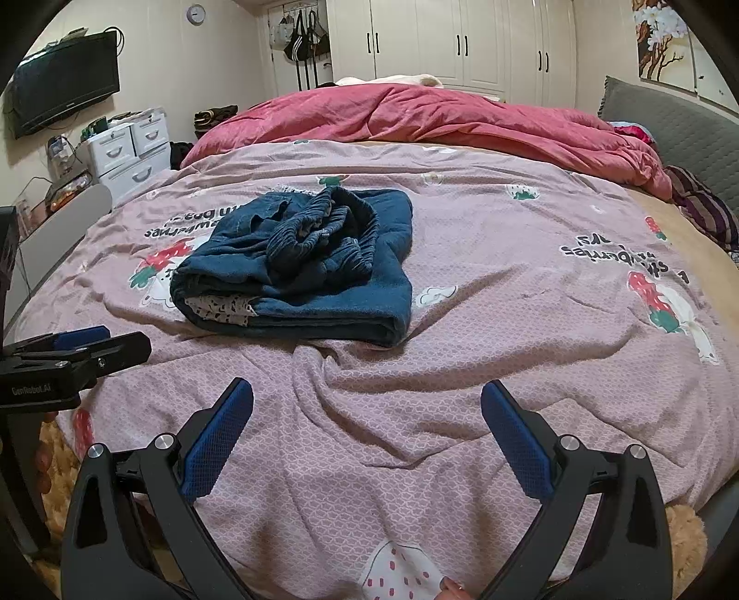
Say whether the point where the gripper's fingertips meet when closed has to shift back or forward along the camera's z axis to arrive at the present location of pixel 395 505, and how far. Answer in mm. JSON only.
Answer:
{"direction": "back", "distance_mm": 22}

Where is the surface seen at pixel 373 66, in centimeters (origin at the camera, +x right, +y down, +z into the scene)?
(5.7, -212.7, 187.6)

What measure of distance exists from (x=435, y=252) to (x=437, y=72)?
259.6cm

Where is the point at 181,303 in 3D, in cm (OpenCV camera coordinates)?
(-15.0, -0.1, 19.4)

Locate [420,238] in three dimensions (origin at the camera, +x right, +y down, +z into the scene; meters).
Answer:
(0.057, -0.069, 0.289)

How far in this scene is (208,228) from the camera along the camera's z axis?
34.6 centimetres

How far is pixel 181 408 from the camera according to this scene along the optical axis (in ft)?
0.508

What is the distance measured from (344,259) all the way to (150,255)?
30.5 centimetres

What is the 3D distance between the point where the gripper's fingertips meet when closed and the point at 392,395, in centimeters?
3.1

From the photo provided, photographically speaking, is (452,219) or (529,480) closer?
(529,480)

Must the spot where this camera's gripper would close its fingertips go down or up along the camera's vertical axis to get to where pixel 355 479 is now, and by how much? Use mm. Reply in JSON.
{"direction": "down", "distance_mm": 48}

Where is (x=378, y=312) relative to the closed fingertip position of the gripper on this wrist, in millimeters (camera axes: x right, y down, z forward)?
(6, -32, 39)

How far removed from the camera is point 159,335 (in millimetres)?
201

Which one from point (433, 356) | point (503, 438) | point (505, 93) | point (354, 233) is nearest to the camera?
point (503, 438)

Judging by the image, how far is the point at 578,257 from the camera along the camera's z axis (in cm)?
24.7

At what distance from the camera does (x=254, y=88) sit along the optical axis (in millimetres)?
2248

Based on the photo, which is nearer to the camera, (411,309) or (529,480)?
(529,480)

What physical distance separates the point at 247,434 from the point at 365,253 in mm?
162

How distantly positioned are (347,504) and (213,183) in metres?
0.603

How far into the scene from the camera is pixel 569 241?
0.893ft

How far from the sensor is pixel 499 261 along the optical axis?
255 mm

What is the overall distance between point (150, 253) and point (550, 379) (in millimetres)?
482

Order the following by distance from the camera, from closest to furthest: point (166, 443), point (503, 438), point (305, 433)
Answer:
point (166, 443) < point (503, 438) < point (305, 433)

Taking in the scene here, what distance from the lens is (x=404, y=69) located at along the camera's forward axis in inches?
73.34

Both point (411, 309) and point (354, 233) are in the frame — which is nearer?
point (411, 309)

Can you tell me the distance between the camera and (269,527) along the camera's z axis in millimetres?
107

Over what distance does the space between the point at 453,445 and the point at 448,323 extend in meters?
0.088
